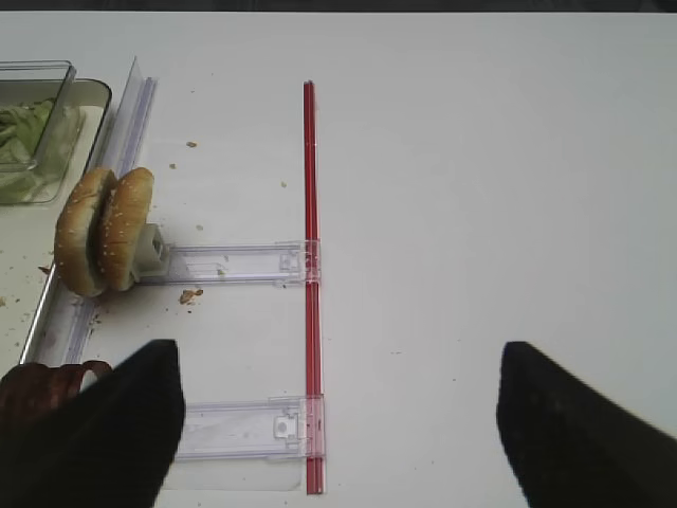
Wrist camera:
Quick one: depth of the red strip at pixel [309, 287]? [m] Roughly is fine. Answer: 0.40 m
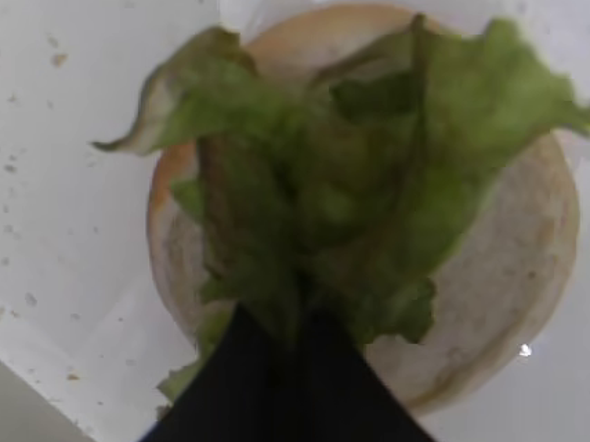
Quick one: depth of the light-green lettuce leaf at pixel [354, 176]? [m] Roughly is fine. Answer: 0.11 m
